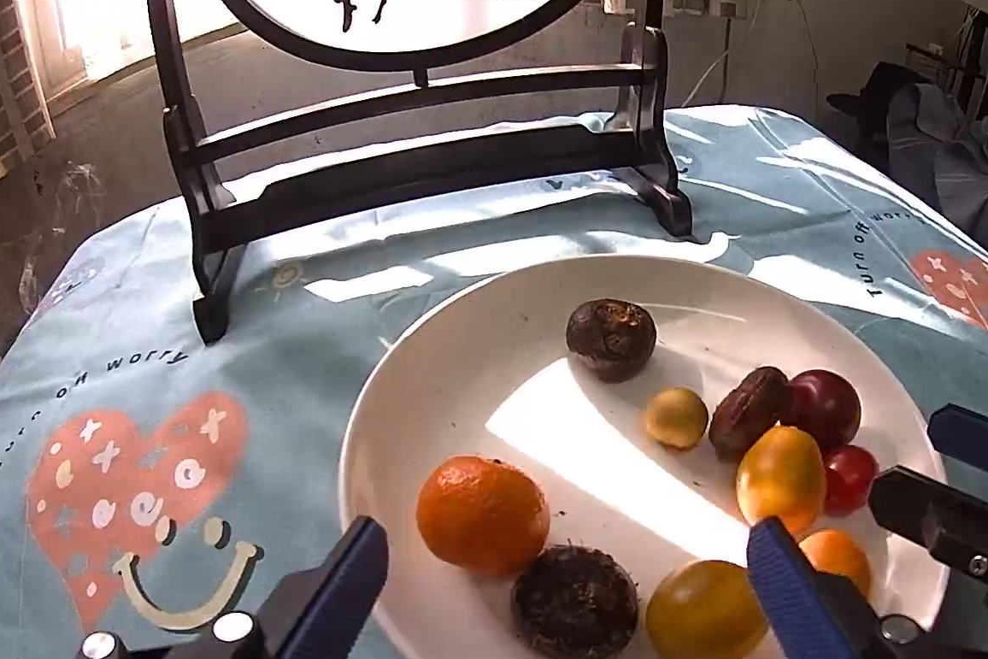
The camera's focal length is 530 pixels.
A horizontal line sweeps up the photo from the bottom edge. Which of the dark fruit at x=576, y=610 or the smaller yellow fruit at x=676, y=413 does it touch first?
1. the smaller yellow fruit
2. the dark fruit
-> 2. the dark fruit
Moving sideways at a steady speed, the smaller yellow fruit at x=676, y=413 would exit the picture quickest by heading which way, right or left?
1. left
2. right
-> 2. right
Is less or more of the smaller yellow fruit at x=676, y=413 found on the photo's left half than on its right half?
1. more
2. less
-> 2. less
